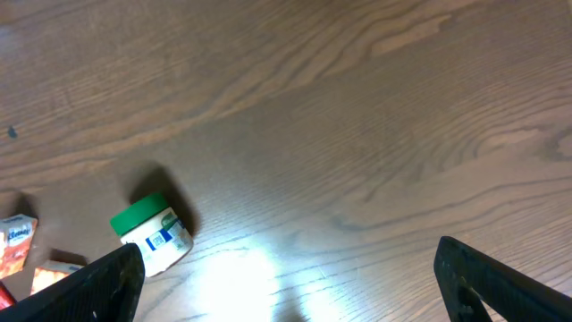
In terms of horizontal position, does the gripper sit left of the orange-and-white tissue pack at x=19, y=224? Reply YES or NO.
NO.
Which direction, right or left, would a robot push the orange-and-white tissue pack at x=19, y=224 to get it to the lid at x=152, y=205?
Right.
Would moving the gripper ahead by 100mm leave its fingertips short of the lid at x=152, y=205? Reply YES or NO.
YES.
